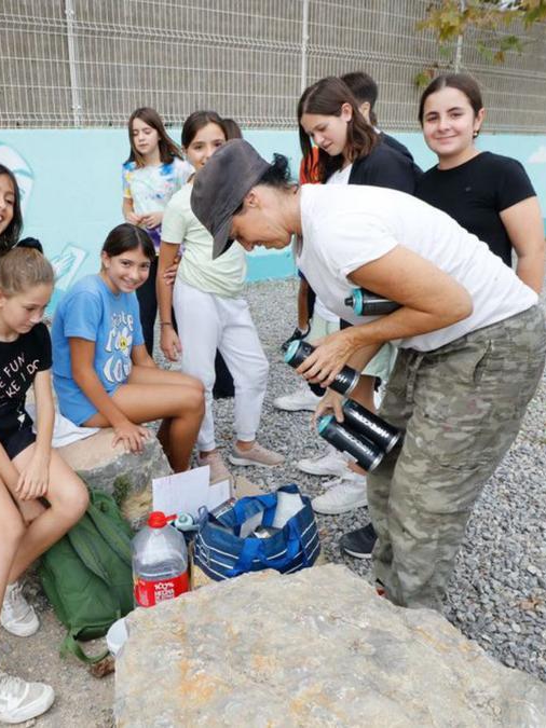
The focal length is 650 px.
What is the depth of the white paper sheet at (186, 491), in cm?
267.2
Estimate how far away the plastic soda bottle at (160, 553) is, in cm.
237.5
